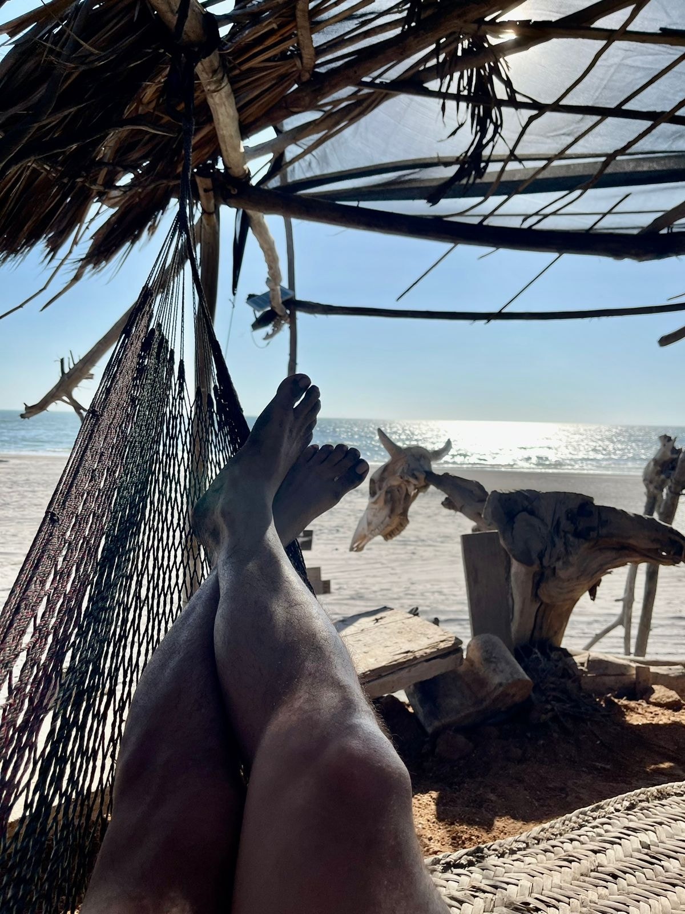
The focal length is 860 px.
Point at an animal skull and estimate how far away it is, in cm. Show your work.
Pixel: (395, 490)
Endpoints: (359, 551), (419, 447)
Apparent size = sqrt((419 - 359)**2 + (551 - 447)**2) = 120 px
Actual size ~ 43.0 cm
Distance from the camera = focal length * actual size / apparent size = 860 * 43.0 / 120 = 308.2 cm
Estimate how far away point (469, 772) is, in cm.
208.1
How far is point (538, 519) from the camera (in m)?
2.370
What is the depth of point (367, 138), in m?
2.196
